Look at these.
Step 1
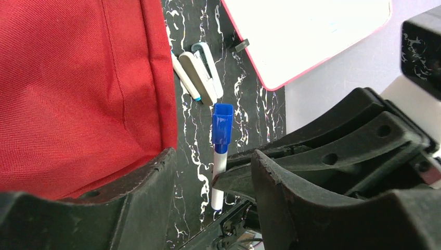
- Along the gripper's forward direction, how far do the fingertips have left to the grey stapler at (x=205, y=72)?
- 24 cm
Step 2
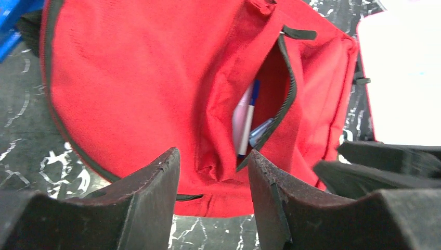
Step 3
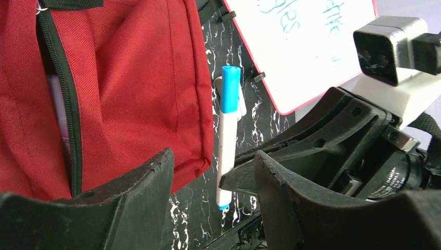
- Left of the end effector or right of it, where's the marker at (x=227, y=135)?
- right
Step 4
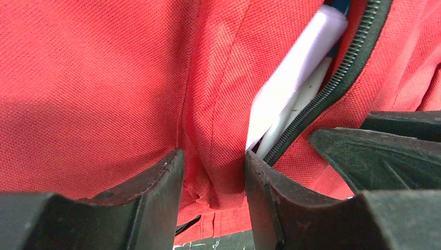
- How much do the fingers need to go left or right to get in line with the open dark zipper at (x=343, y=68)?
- 6 cm right
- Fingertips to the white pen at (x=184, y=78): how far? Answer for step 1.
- 25 cm
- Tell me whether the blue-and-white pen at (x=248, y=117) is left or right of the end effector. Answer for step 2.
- right
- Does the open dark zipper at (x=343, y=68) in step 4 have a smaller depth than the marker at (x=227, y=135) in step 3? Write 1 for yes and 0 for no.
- 1
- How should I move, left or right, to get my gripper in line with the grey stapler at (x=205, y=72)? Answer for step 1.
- left
